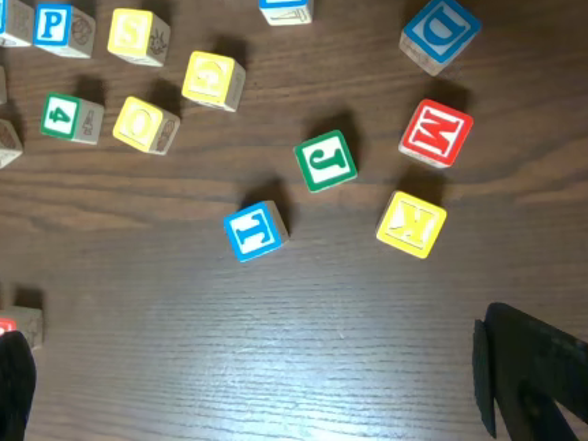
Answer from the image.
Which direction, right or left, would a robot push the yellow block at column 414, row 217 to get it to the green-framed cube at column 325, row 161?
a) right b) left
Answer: b
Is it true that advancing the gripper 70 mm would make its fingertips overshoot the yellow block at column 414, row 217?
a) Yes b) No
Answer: b
